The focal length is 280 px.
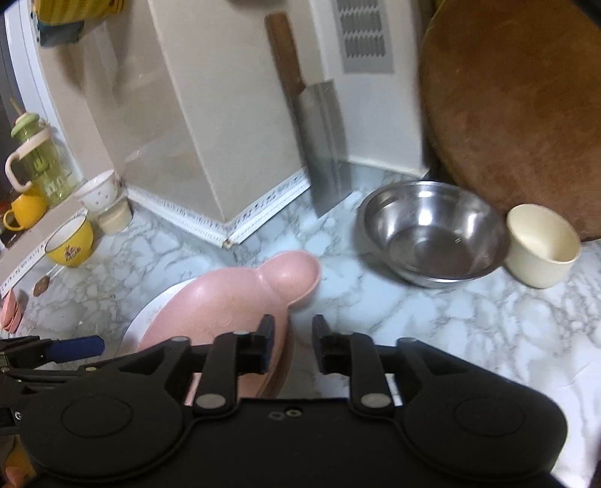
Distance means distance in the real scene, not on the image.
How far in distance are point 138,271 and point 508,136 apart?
589 millimetres

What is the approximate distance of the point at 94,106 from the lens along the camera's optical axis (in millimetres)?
432

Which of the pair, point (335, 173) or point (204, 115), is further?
point (335, 173)

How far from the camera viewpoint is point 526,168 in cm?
25.5

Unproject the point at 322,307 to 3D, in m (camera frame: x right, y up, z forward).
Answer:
(0.031, -0.058, 0.309)

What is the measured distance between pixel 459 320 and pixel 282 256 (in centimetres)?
20.6

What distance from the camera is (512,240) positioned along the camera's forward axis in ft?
0.838

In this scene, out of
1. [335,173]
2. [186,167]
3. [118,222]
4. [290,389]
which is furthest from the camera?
[118,222]

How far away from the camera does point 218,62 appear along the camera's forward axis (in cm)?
24.0

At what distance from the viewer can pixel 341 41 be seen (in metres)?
0.311

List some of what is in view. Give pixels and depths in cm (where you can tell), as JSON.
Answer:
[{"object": "round wooden board", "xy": [518, 105]}, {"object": "cream cup", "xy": [541, 240]}, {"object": "cleaver", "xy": [323, 150], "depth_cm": 39.0}, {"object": "pink plate", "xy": [225, 300]}, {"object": "steel bowl", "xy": [432, 233], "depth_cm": 35.7}, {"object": "white patterned bowl", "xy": [100, 193], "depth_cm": 48.1}]

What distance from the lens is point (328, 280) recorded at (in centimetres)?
33.8

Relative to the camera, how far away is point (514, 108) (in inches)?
8.57

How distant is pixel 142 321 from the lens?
290 mm

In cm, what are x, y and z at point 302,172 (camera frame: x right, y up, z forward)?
(1.3, 12.3, 40.6)

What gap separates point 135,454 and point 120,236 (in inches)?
24.72

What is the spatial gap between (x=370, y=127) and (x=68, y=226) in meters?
0.692
